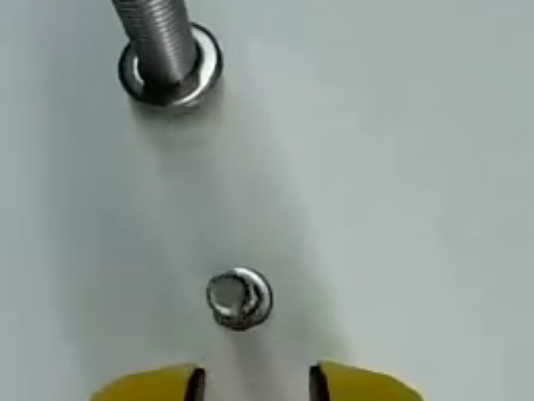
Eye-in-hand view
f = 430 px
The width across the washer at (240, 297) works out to 2.1 cm.
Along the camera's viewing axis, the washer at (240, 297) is 13.8 cm out.
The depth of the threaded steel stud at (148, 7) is 11.1 cm.
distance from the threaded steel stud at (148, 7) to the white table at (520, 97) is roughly 15.7 cm
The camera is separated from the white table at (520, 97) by 15.8 cm.
